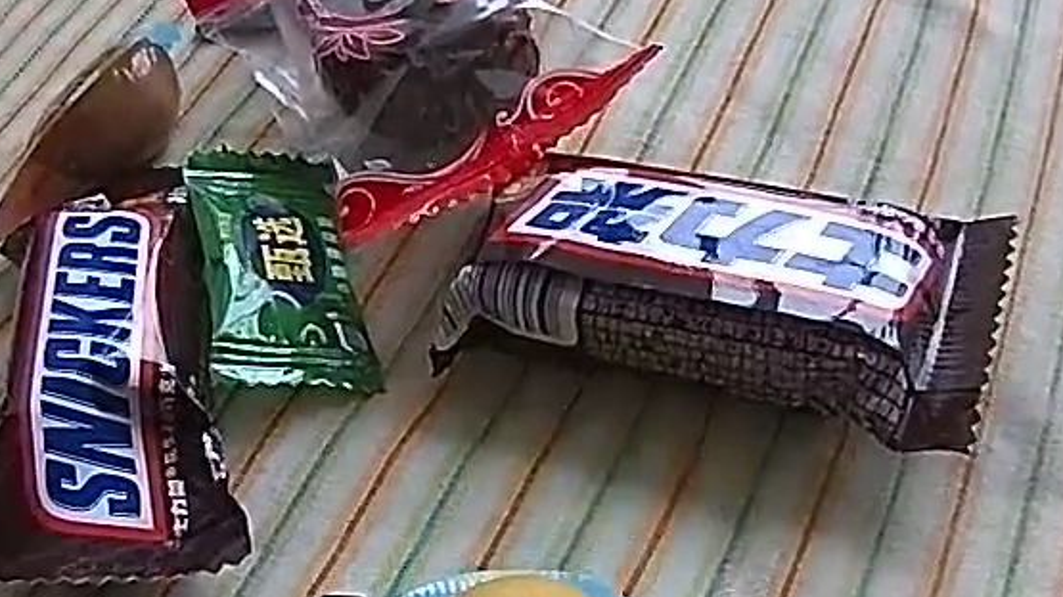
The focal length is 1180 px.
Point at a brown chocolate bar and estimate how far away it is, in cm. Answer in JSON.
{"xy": [106, 397], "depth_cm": 15.1}
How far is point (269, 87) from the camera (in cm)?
20.7
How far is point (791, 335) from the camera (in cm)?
14.6
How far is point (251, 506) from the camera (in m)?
0.159
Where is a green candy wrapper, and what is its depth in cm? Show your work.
Location: (278, 278)
Edges: (202, 283), (348, 265)
Apparent size = √((348 − 202)² + (283 − 265)²) = 147 px
Physical size ≈ 2.2 cm
Depth = focal length × physical size ÷ apparent size = 1180 × 2.2 ÷ 147 = 17.7 cm
